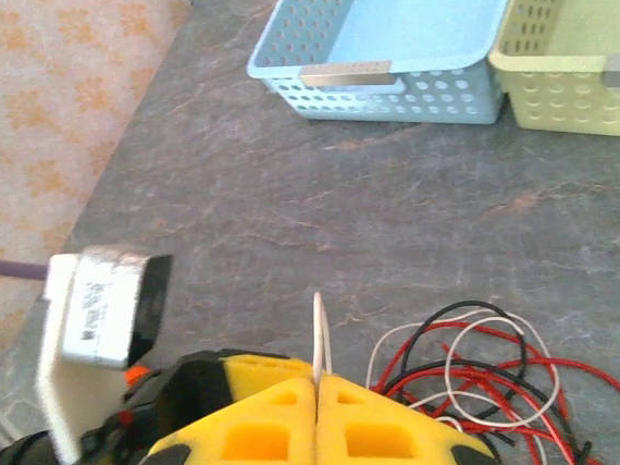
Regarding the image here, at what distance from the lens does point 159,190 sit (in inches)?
20.33

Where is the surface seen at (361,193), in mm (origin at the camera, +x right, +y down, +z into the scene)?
(45, -34, 367)

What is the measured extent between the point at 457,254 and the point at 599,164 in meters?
0.110

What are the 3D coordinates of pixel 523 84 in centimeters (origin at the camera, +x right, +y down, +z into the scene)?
(13.3, -9.2, 26.1)

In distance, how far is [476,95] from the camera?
295 mm

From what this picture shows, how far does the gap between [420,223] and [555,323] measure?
0.116 m

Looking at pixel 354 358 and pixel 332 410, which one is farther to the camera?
pixel 354 358

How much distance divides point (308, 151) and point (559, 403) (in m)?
0.291

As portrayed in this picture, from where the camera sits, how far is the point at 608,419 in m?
0.226

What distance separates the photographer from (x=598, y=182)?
0.275 meters

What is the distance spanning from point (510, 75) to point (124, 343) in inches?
10.04

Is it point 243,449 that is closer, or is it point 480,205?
point 243,449

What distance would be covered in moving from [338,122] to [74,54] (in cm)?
44.5

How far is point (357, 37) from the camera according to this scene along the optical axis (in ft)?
1.448

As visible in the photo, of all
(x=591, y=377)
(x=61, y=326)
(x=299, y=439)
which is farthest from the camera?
(x=591, y=377)

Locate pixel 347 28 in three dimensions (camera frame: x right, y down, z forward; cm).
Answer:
(4.0, -21.7, 45.4)

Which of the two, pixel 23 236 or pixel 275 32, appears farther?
pixel 23 236

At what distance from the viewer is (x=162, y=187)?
20.27 inches

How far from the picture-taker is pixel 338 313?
0.334 meters

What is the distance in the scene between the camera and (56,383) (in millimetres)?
147

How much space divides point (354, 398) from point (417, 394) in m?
0.224

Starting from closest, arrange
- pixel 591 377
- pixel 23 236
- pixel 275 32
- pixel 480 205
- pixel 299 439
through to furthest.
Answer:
pixel 299 439, pixel 591 377, pixel 480 205, pixel 275 32, pixel 23 236

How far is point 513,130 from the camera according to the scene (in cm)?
31.9
